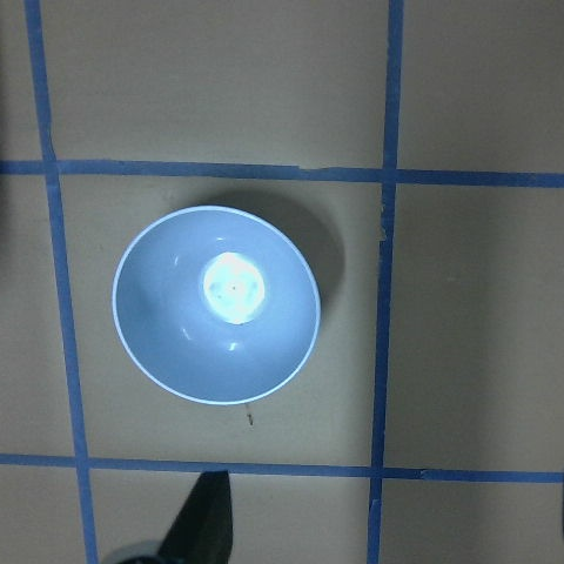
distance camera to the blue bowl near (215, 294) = 40.8 centimeters.
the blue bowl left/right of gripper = Left.
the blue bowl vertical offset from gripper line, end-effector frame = Up: 2.2 centimeters.
